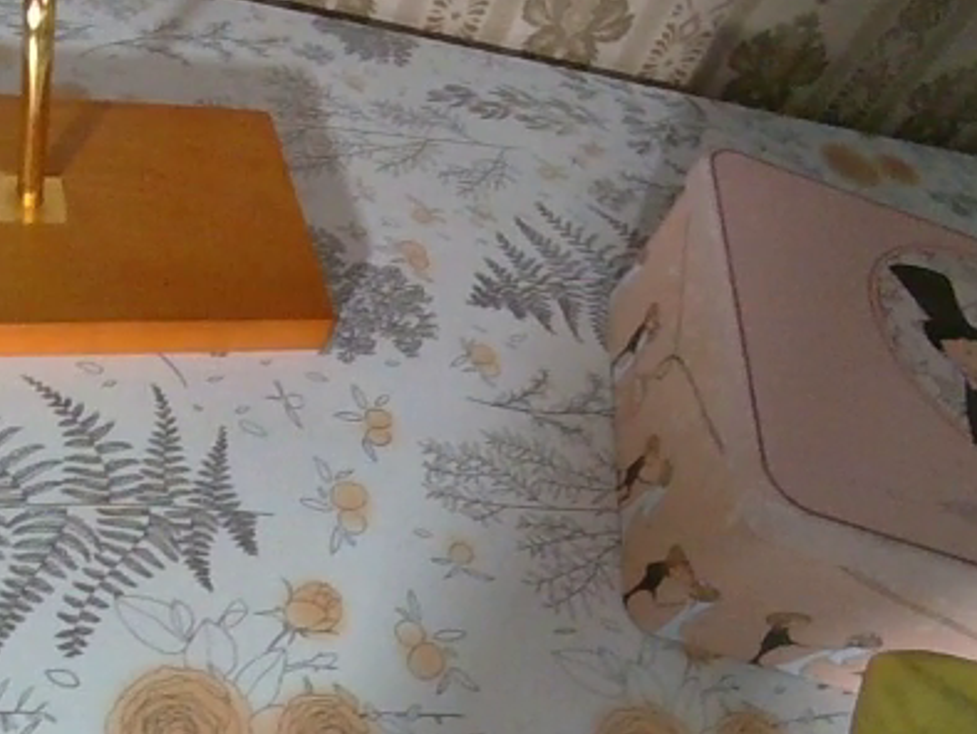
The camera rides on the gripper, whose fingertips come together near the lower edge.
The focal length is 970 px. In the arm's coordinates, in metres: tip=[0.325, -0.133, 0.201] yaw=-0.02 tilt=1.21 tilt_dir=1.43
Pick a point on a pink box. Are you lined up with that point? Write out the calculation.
Pink box: at (888, 407)
Where the gripper would land, going straight down: below the image
Error right in the image ≈ 0.209 m
Error up in the image ≈ 0.160 m
Image right, in the arm's axes = (cos(yaw), sin(yaw)) = (cos(-0.02), sin(-0.02)) = (1.000, -0.020)
Image up, in the arm's axes = (-sin(yaw), cos(yaw)) = (0.020, 1.000)
Move = error right · image right + error up · image up = 0.209 · (1.000, -0.020) + 0.160 · (0.020, 1.000) = (0.212, 0.156) m
Target = tip + move = (0.325, -0.133) + (0.212, 0.156) = (0.537, 0.023) m
Distance to move = √(0.212² + 0.156²) = 0.263 m
Lined up (within 0.02 m)? 0.263 ≥ 0.02, so no
